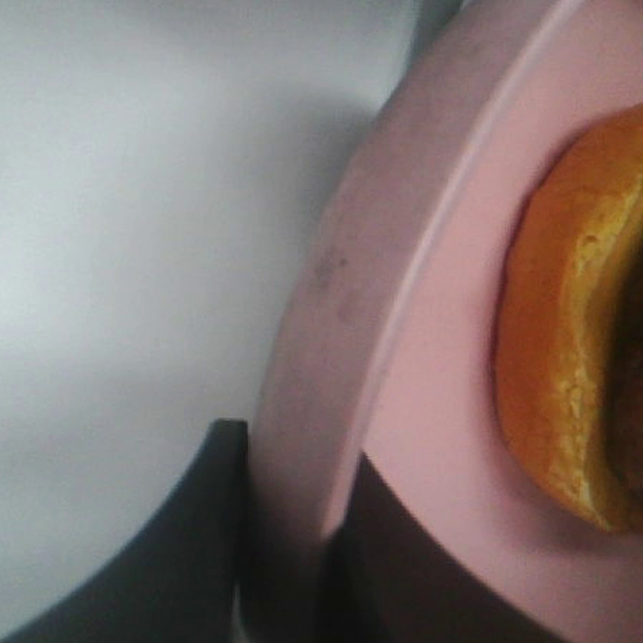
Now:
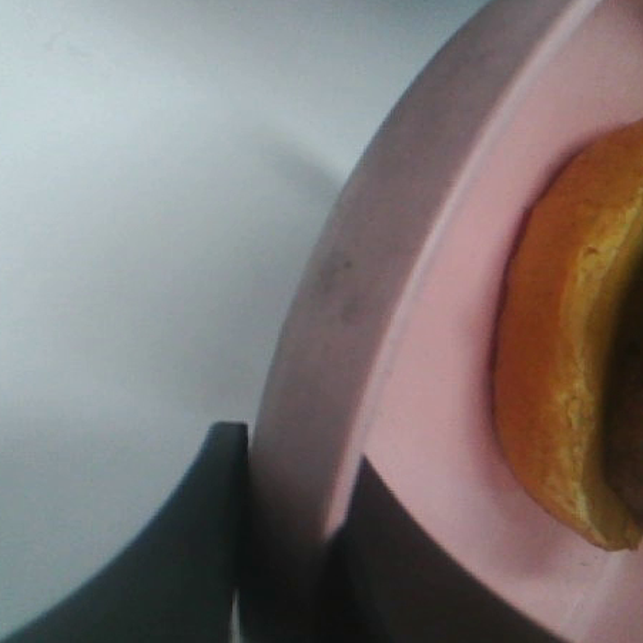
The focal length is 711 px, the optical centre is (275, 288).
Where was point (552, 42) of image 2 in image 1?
moved
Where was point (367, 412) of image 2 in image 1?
moved
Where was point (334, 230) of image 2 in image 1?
moved
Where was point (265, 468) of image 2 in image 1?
on the gripper
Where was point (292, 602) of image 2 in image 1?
on the gripper
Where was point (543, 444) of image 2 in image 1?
moved
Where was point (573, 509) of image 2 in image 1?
moved
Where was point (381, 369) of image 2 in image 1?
moved
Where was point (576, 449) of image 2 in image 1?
moved
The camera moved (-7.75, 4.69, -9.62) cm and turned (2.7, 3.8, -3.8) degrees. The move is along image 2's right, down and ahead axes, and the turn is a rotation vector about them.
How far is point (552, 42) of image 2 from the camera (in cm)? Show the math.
Match in image 1: it moved, so can't triangulate
Estimated depth ≈ 8.2 cm
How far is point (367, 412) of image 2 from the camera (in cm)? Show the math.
Match in image 1: it moved, so can't triangulate
Estimated depth ≈ 7.8 cm
